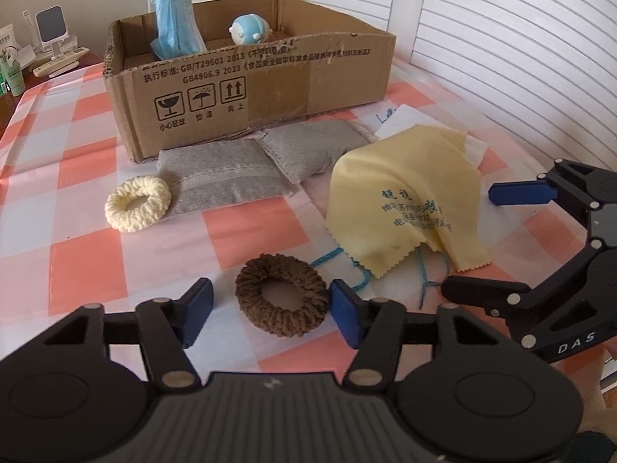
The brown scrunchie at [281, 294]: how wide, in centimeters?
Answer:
4.6 cm.
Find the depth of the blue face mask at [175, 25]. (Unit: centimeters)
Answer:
30.2 cm.
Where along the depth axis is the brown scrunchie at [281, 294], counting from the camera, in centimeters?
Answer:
15.0 cm.
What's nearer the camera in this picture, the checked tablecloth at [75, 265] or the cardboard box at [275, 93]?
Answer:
The checked tablecloth.
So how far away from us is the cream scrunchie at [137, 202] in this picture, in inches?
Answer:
7.6 in.
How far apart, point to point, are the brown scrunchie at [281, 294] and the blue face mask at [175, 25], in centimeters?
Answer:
31.1 cm.
